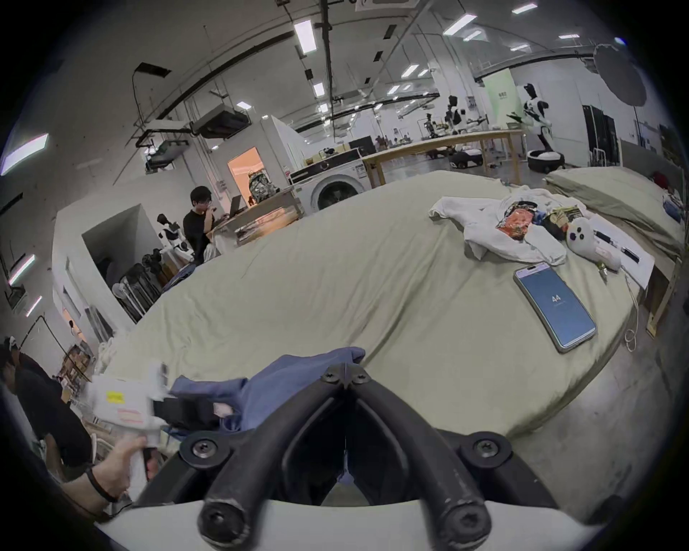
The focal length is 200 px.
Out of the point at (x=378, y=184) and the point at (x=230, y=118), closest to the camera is the point at (x=378, y=184).
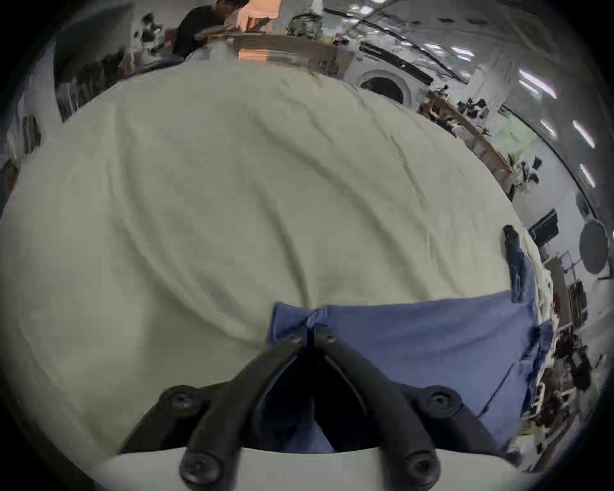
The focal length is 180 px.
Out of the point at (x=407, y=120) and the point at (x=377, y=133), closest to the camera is the point at (x=377, y=133).
